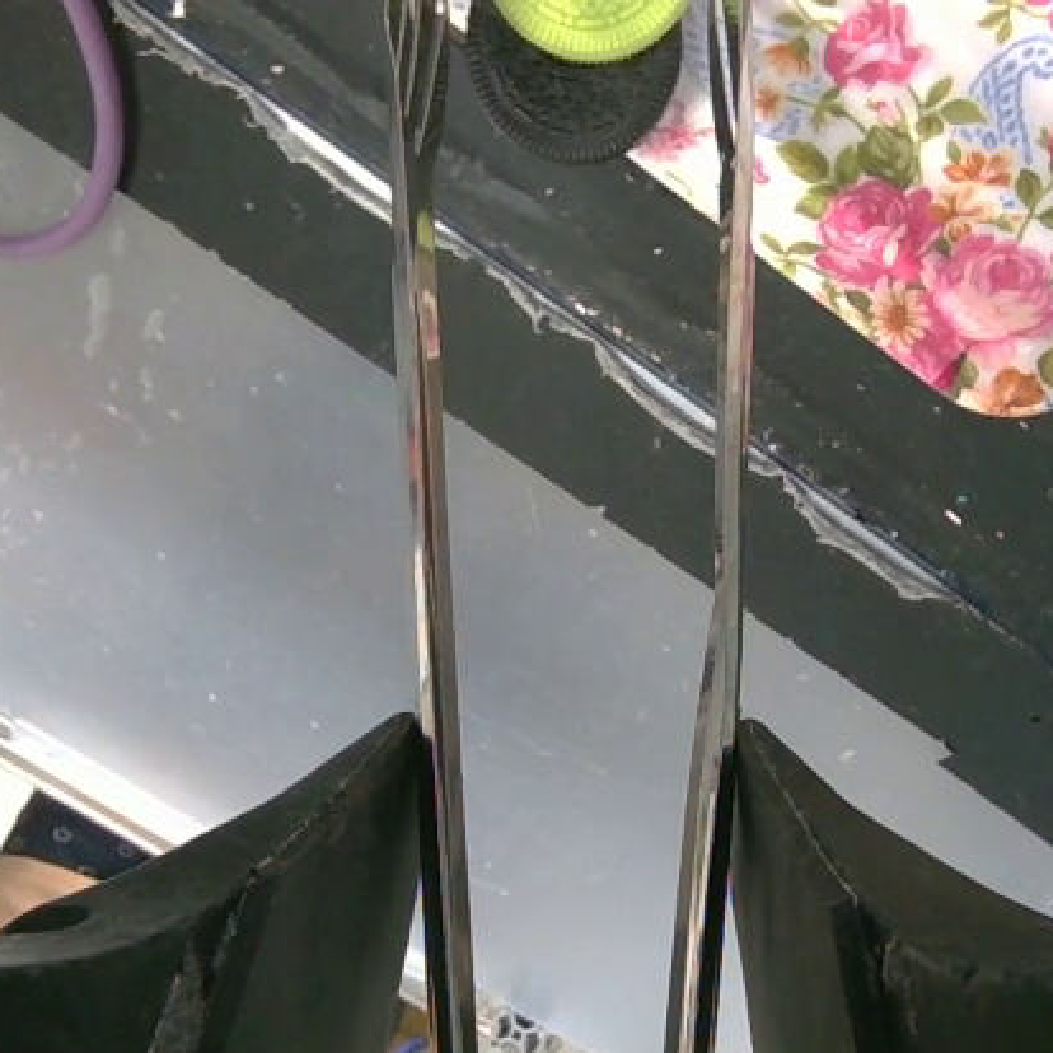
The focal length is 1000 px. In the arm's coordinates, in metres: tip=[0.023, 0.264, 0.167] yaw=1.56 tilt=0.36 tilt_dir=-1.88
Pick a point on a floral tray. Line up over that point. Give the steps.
Floral tray: pixel (1008, 184)
Where the gripper would land: (802, 283)
Gap right in the picture ≈ 0.043 m
Gap up in the picture ≈ 0.030 m
Picture right, in the arm's axes = (cos(yaw), sin(yaw)) = (cos(1.56), sin(1.56)) = (0.011, 1.000)
Picture up, in the arm's axes = (-sin(yaw), cos(yaw)) = (-1.000, 0.011)
Move = gap right × picture right + gap up × picture up = 0.043 × (0.011, 1.000) + 0.030 × (-1.000, 0.011) = (-0.030, 0.043) m
Target = tip + move = (0.023, 0.264) + (-0.030, 0.043) = (-0.007, 0.307) m
Distance to move = √((-0.030)² + 0.043²) = 0.052 m
Lined up to begin with (within 0.02 m)? 0.052 ≥ 0.02, so no
